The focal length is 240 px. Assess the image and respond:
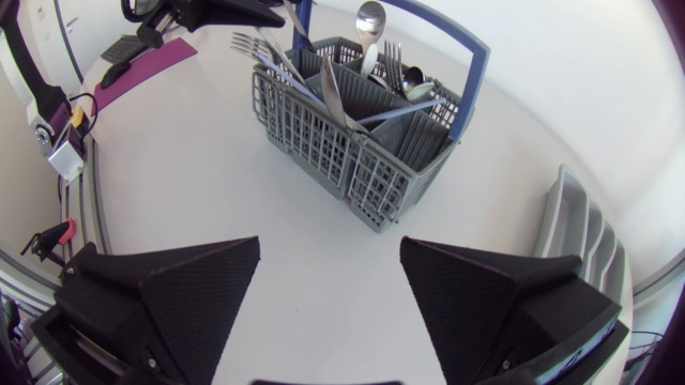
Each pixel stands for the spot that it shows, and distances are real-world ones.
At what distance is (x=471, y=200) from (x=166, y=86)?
0.64 m

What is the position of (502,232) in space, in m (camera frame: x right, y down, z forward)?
(0.240, 0.074, 0.277)

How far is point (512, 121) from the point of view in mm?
444

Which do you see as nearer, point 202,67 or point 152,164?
point 152,164

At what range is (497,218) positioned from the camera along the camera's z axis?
29.0 cm

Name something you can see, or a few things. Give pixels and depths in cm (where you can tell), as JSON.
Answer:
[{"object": "organizer", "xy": [574, 231]}, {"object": "basket", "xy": [353, 160], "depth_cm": 21.5}]

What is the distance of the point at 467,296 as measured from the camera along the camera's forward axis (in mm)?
55

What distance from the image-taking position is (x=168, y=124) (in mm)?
355

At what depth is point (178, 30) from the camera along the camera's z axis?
679mm

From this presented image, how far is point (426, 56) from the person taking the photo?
577 mm

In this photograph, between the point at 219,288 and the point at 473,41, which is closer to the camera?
the point at 219,288

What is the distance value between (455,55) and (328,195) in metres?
0.62

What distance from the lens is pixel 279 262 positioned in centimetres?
24.2

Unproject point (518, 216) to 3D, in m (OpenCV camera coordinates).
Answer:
(0.288, 0.056, 0.293)

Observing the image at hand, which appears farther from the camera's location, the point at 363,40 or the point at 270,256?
the point at 363,40

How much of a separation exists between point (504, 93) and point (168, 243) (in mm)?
799

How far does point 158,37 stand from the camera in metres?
0.12

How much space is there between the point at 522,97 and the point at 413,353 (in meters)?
0.68
